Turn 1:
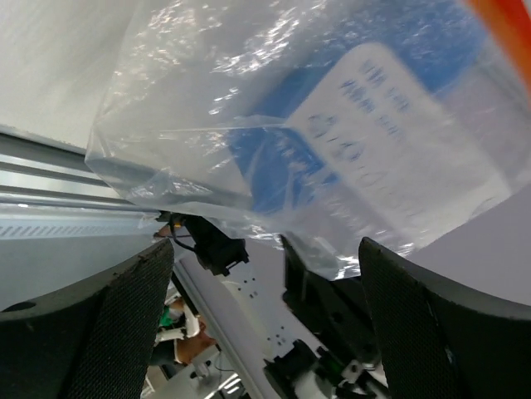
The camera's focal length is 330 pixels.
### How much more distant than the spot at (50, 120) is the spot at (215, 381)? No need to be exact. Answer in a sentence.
Subtracting the depth of the spot at (50, 120) from that of the spot at (215, 381) gives 85 centimetres.

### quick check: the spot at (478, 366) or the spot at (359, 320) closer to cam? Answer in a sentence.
The spot at (478, 366) and the spot at (359, 320) differ in depth, and the closer of them is the spot at (478, 366).

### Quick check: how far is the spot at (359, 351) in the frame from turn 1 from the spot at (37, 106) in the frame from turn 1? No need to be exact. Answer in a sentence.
The 3D distance between the spot at (359, 351) in the frame from turn 1 and the spot at (37, 106) in the frame from turn 1 comes to 32 centimetres.

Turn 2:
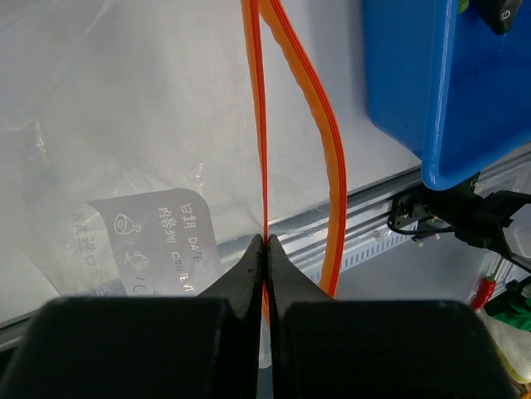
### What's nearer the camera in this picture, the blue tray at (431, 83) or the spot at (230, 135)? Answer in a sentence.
Comparing the blue tray at (431, 83) with the spot at (230, 135), the nearer to the camera is the blue tray at (431, 83).

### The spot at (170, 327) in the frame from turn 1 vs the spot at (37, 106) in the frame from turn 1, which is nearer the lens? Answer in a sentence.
Between the spot at (170, 327) in the frame from turn 1 and the spot at (37, 106) in the frame from turn 1, the one that comes first in depth is the spot at (37, 106) in the frame from turn 1.

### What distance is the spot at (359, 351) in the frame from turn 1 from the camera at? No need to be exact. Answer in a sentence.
From where the picture was taken, the spot at (359, 351) in the frame from turn 1 is about 26 centimetres away.

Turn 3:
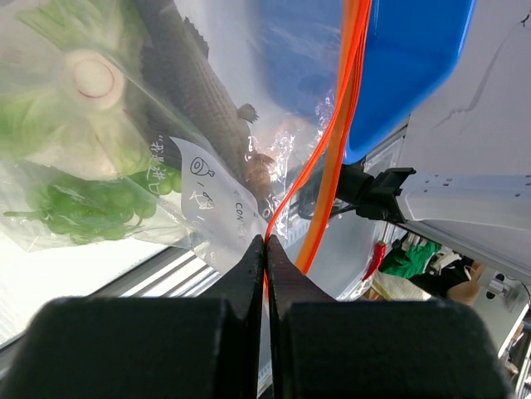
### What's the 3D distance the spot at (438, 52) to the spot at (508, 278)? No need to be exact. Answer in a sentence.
Measured in 3D, the distance from the spot at (438, 52) to the spot at (508, 278) is 79 centimetres.

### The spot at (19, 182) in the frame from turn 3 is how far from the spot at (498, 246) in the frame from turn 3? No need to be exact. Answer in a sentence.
In the real scene, the spot at (498, 246) in the frame from turn 3 and the spot at (19, 182) in the frame from turn 3 are separated by 89 centimetres, point to point.

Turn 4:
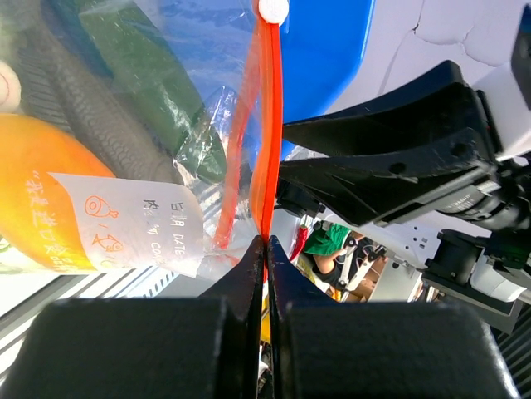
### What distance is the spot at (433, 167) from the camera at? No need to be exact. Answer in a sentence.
In camera coordinates, the spot at (433, 167) has a depth of 19 centimetres.

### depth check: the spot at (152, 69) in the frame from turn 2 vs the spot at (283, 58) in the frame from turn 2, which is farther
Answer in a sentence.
Comparing the spot at (152, 69) in the frame from turn 2 with the spot at (283, 58) in the frame from turn 2, the object at greater depth is the spot at (283, 58) in the frame from turn 2.

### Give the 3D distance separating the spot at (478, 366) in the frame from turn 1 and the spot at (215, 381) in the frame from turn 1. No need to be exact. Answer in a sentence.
The distance of the spot at (478, 366) in the frame from turn 1 from the spot at (215, 381) in the frame from turn 1 is about 124 centimetres.

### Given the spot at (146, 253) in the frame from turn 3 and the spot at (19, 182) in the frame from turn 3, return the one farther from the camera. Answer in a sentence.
Between the spot at (146, 253) in the frame from turn 3 and the spot at (19, 182) in the frame from turn 3, the more distant from the lens is the spot at (146, 253) in the frame from turn 3.

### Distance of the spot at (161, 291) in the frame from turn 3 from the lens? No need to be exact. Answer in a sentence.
The camera is separated from the spot at (161, 291) in the frame from turn 3 by 40 centimetres.

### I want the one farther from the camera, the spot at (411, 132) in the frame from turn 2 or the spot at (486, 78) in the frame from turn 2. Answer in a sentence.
Between the spot at (411, 132) in the frame from turn 2 and the spot at (486, 78) in the frame from turn 2, the greater distance from the camera belongs to the spot at (486, 78) in the frame from turn 2.

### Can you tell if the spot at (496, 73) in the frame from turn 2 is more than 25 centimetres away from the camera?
Yes

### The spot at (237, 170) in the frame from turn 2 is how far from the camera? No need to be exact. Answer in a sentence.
The camera sees the spot at (237, 170) in the frame from turn 2 at a depth of 36 centimetres.

